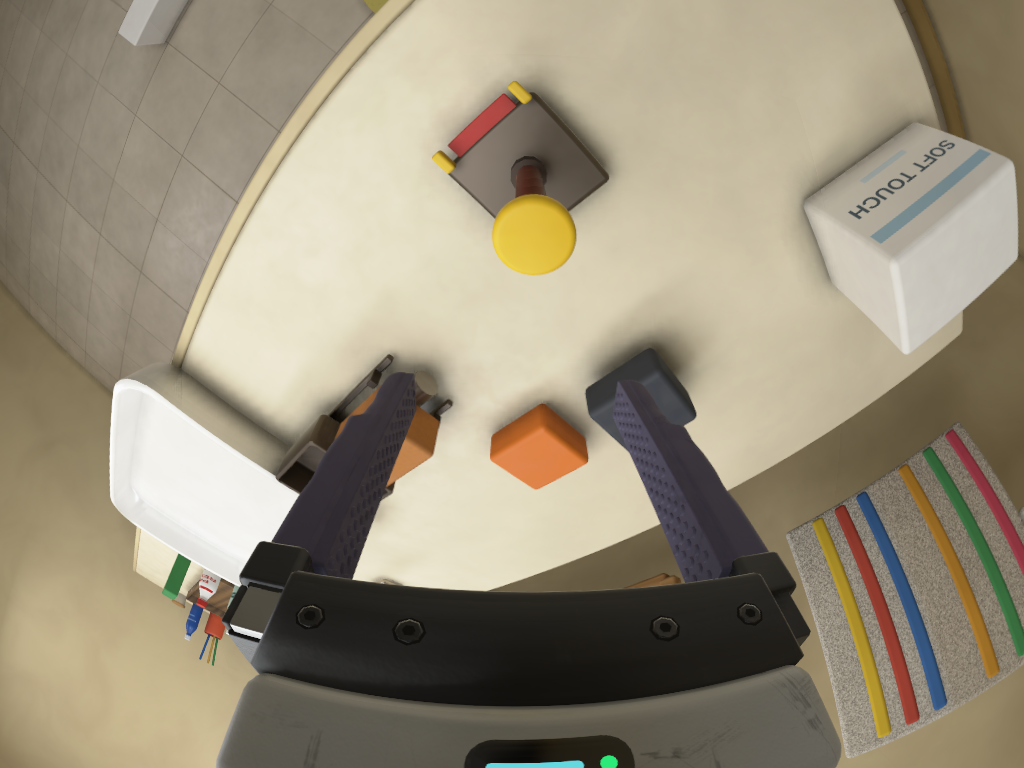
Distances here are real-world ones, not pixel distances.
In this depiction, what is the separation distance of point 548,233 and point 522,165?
162mm

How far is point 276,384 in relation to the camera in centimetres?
54.1

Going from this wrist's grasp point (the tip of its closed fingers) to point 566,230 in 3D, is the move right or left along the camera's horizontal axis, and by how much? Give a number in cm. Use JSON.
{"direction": "right", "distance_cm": 2.6}

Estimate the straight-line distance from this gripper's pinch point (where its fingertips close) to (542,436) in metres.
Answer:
0.36

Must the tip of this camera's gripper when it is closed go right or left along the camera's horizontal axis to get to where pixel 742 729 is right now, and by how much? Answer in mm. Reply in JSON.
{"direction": "right", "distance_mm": 27}

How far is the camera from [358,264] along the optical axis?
42.7 centimetres

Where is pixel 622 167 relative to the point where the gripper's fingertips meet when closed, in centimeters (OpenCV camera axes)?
(10.4, -21.2, 18.8)

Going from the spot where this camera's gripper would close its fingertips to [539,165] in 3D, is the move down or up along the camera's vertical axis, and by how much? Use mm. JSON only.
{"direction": "up", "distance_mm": 189}

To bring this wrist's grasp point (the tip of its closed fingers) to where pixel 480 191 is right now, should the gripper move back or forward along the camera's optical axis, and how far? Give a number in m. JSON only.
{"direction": "forward", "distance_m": 0.188}

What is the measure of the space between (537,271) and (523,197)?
0.04 metres

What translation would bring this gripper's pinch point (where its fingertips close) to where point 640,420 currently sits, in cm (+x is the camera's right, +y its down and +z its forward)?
(4.1, 0.8, -3.2)

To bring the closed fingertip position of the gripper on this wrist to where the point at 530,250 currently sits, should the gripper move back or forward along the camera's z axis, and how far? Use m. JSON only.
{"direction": "forward", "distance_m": 0.041}

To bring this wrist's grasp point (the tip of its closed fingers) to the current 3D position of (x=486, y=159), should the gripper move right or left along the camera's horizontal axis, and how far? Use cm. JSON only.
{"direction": "left", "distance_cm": 2.4}

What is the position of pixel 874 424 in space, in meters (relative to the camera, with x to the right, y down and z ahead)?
(1.302, 0.145, 1.108)

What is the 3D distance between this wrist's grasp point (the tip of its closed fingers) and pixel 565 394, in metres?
0.38

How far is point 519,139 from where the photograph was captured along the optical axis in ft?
1.06

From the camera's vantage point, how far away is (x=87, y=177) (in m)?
0.99

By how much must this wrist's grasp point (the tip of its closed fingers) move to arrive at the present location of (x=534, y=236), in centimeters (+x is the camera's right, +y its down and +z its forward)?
(1.0, -8.0, 3.6)

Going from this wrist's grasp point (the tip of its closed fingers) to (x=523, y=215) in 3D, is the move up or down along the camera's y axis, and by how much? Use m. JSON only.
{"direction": "up", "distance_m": 0.088}
